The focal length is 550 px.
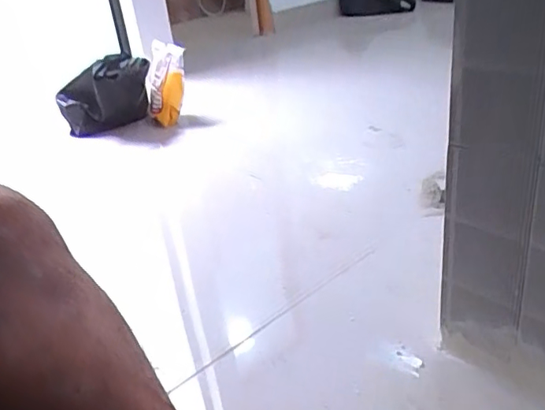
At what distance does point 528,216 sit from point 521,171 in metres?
0.047

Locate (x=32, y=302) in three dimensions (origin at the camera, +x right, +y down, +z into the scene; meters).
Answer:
(-0.195, 0.079, 0.444)

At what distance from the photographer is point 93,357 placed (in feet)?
1.410

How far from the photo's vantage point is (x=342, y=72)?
230.4 cm

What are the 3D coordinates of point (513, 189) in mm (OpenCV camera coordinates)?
(247, -16, 562)

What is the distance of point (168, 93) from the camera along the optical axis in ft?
5.352

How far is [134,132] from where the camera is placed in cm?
156.5

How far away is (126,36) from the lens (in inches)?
79.41

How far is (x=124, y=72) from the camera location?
1.469m

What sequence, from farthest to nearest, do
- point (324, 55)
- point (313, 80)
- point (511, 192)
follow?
point (313, 80), point (324, 55), point (511, 192)

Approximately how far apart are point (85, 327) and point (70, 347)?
0.072 ft

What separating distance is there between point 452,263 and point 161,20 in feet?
5.244

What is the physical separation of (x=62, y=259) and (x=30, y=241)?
0.104ft

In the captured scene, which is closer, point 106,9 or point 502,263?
point 502,263

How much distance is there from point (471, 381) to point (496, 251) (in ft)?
0.541

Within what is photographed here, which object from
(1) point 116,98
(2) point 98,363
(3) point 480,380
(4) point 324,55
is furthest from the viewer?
(4) point 324,55

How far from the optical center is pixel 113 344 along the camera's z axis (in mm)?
448

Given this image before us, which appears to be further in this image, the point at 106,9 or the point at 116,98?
the point at 106,9

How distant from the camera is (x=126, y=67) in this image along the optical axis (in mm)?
1493

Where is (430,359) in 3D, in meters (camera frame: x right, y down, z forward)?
(0.200, 0.195, 0.693)

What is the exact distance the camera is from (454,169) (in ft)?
1.946

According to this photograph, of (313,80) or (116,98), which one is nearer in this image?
(116,98)

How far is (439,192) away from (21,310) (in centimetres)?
82.8
